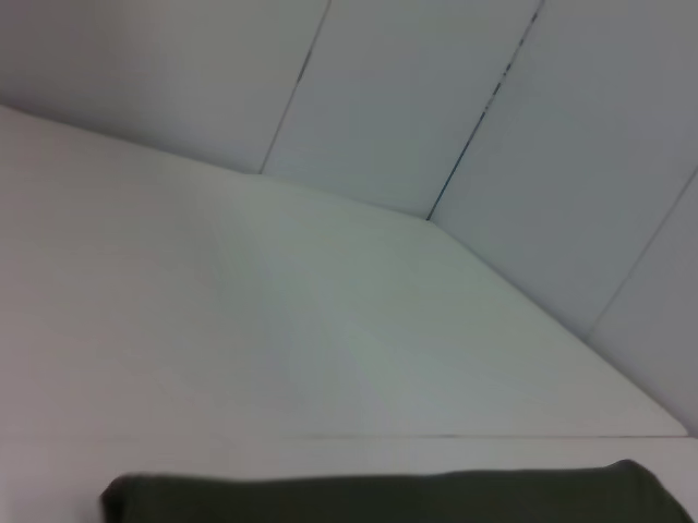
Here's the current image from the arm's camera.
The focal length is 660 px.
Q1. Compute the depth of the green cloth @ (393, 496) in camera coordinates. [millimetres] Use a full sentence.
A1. The z-distance from the camera to the green cloth @ (393, 496) is 456 mm.

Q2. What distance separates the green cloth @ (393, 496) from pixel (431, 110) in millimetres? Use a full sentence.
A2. The 3D distance between the green cloth @ (393, 496) and pixel (431, 110) comes to 801 mm.

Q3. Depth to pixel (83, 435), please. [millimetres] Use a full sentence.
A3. The distance between the lens and pixel (83, 435) is 384 mm.

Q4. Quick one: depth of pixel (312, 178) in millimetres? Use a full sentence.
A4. The camera sees pixel (312, 178) at a depth of 1080 mm.

